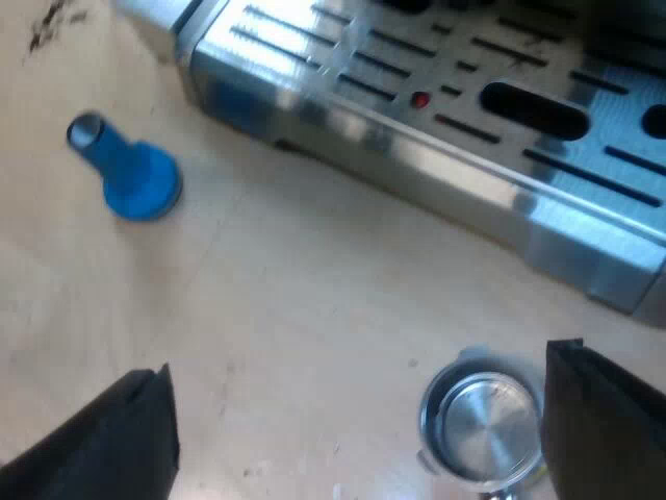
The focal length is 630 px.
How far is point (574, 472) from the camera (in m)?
0.098
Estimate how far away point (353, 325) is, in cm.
36.0
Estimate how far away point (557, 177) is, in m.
0.304
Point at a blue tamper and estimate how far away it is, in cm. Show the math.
Position in the image: (130, 177)
Edge pixels: (67, 141), (175, 202)
Span in pixels = √((175 - 67)² + (202 - 141)²) = 124 px
Real span ≈ 7.4 cm
Distance = focal length · real span / span in pixels = 630 · 7.4 / 124 = 37.6 cm
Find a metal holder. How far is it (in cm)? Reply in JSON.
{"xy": [482, 422], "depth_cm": 31.2}
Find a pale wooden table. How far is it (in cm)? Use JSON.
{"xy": [291, 302], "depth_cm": 37.3}
